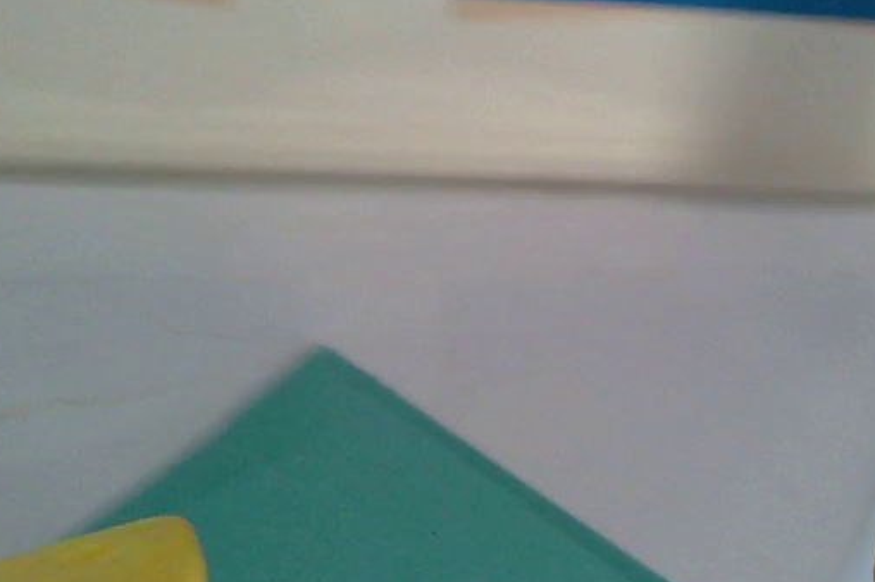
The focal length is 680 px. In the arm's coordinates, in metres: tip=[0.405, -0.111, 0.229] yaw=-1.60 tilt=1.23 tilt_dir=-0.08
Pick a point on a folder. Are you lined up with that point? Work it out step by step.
Folder: pixel (407, 575)
Spot straight below the gripper: below the image
Offset right in the image ≈ -0.030 m
Offset up in the image ≈ 0.080 m
Image right, in the arm's axes = (cos(yaw), sin(yaw)) = (cos(-1.60), sin(-1.60)) = (-0.029, -1.000)
Image up, in the arm's axes = (-sin(yaw), cos(yaw)) = (1.000, -0.029)
Move = offset right · image right + offset up · image up = -0.030 · (-0.029, -1.000) + 0.080 · (1.000, -0.029) = (0.081, 0.028) m
Goal = tip + move = (0.405, -0.111) + (0.081, 0.028) = (0.486, -0.083) m
Distance to move = √(0.081² + 0.028²) = 0.086 m
Lined up (within 0.02 m)? 0.086 ≥ 0.02, so no
